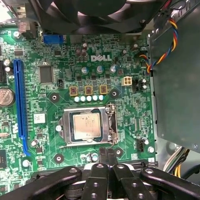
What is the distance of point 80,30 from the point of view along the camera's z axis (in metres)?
0.159

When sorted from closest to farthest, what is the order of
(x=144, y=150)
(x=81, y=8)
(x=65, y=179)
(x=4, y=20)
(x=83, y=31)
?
(x=65, y=179), (x=81, y=8), (x=83, y=31), (x=4, y=20), (x=144, y=150)

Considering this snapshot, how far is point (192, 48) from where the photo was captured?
0.489 ft

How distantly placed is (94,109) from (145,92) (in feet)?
0.233

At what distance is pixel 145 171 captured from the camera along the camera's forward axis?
0.105 m

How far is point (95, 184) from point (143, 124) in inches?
5.66

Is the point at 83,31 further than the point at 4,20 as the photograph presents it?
No

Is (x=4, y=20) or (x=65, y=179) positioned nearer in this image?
(x=65, y=179)

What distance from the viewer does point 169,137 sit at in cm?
19.9

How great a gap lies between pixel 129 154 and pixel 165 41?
0.478ft

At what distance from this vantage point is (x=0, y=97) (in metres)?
0.190

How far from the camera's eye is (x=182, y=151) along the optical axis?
205 millimetres

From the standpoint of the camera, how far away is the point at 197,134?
0.149 meters

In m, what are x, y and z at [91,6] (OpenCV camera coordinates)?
(-0.006, -0.066, 0.117)

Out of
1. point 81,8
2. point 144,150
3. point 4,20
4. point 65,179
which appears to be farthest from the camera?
point 144,150

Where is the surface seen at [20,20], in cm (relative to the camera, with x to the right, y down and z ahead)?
(-8.6, -8.6, 17.8)

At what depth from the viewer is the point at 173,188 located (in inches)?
3.49

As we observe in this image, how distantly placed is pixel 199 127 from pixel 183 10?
110mm

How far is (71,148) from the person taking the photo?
0.671ft

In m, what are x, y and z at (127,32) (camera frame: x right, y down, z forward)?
(0.026, -0.065, 0.160)

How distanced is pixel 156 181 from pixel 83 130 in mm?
118

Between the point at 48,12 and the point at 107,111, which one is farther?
the point at 107,111

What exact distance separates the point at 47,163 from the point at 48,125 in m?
0.046
